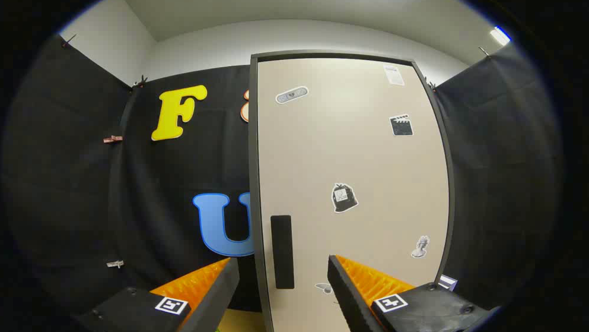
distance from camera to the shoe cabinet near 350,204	300 mm
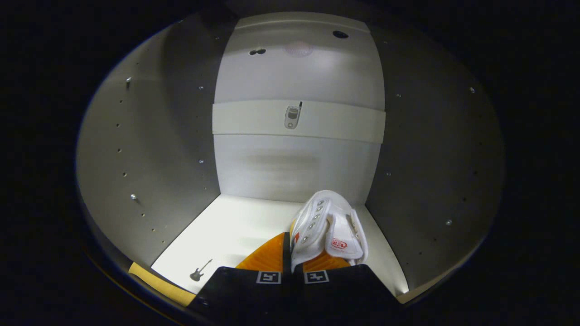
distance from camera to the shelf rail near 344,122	240 mm
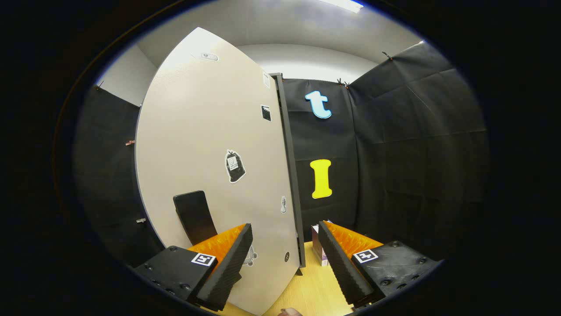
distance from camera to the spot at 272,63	979 mm
